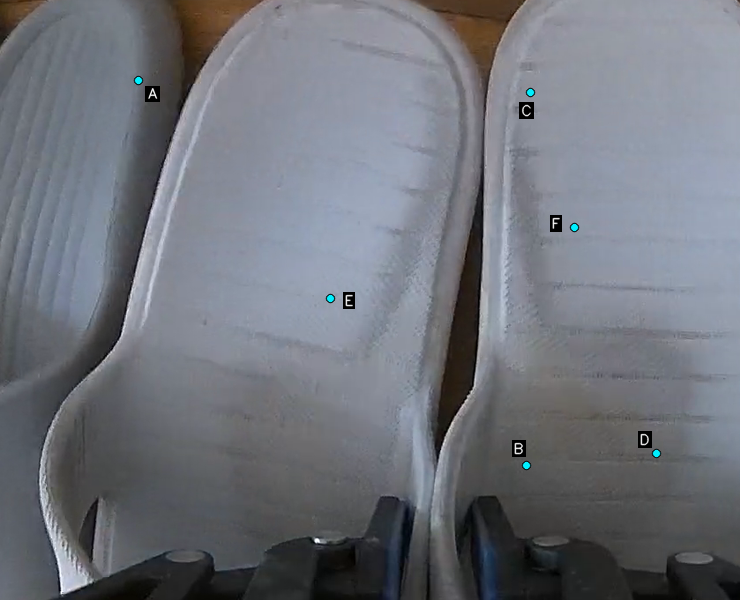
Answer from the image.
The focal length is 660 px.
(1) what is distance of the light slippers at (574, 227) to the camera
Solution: 14.2 centimeters.
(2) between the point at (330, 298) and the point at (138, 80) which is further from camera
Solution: The point at (138, 80).
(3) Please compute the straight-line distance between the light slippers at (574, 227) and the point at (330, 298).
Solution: 5.8 centimeters.
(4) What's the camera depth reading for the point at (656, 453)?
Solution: 13.1 centimeters.
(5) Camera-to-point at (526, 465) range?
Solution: 13.6 centimeters.
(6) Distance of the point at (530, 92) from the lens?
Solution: 14.7 centimeters.
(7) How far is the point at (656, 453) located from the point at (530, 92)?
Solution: 8.9 centimeters.
